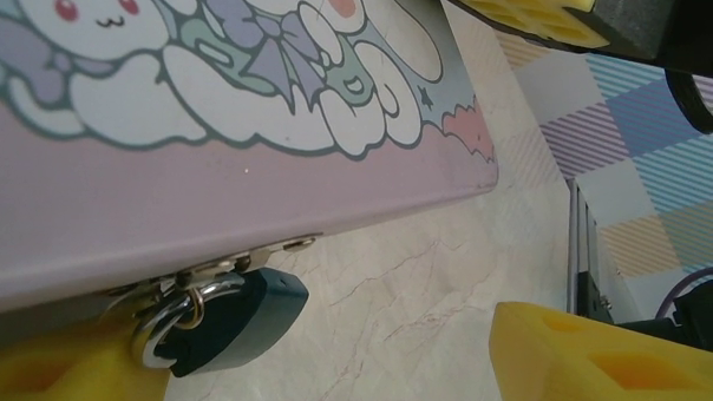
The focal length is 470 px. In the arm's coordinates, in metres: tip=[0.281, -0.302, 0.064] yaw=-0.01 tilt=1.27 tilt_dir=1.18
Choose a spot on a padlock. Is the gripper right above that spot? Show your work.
Padlock: at (227, 322)
Spot straight below the gripper: (190, 362)
Error right in the picture ≈ -0.024 m (measured parallel to the ground, though from here the point appears right of the landing spot)
Error up in the picture ≈ -0.004 m
Picture right, in the arm's axes = (cos(yaw), sin(yaw)) = (cos(-0.01), sin(-0.01)) = (1.000, -0.010)
Picture up, in the arm's axes = (-sin(yaw), cos(yaw)) = (0.010, 1.000)
Move = error right * picture right + error up * picture up = -0.024 * (1.000, -0.010) + (-0.004) * (0.010, 1.000) = (-0.024, -0.004) m
New position = tip + move = (0.281, -0.302) + (-0.024, -0.004) = (0.257, -0.306) m
Length of the move = sqrt((-0.024)^2 + (-0.004)^2) = 0.024 m
Lined up (within 0.02 m)? 0.024 >= 0.02, so no
